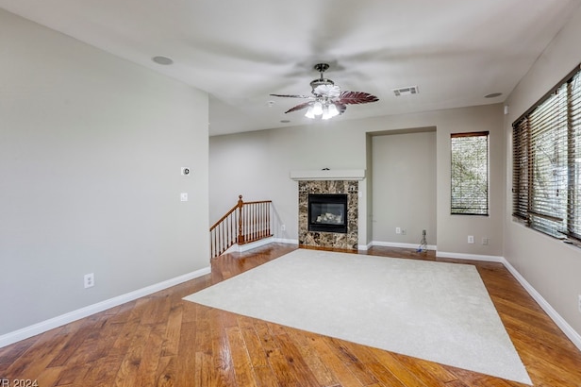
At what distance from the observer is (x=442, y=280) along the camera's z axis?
3853 millimetres

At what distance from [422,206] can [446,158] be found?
3.66 feet

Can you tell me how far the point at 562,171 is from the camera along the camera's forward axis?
2.70 meters

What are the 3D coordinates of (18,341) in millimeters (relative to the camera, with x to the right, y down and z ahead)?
(-2200, 1193, 2358)

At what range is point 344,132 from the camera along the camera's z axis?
6035 millimetres

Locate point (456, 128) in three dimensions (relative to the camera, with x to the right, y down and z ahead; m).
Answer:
(2.84, -1.11, 5.12)

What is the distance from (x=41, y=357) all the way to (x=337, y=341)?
2.22 metres

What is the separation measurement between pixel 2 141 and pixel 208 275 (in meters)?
2.70

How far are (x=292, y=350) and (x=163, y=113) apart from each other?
9.95 ft

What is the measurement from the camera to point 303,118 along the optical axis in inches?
230

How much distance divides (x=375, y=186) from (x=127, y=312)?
501 cm

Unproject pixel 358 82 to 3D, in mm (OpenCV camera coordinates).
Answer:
(894, -1451, 3890)

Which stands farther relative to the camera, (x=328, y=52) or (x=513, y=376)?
(x=328, y=52)

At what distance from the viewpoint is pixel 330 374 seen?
1.96 meters

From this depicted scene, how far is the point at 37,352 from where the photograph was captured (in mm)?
2215

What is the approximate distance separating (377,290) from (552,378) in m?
1.74

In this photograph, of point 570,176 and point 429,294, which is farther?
point 429,294

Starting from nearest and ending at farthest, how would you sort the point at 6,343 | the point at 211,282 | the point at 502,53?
the point at 6,343 → the point at 502,53 → the point at 211,282

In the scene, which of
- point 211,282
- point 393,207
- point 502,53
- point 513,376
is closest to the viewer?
point 513,376

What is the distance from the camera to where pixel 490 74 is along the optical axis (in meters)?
3.62

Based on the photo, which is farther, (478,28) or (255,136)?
(255,136)

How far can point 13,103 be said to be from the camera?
7.77ft

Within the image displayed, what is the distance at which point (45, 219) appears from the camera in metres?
2.55
